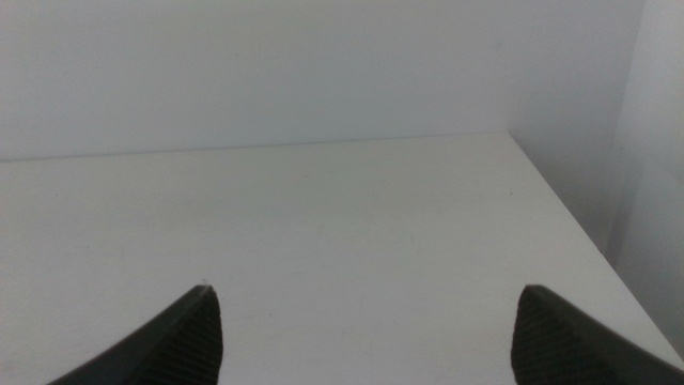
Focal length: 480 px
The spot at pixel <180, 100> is 6.3 centimeters above the table.
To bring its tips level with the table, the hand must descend 17.3 centimeters.
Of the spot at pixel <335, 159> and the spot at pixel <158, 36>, the spot at pixel <158, 36> is higher.
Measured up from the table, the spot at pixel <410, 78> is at 7.8 centimeters.
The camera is 26.0 centimeters above the table.
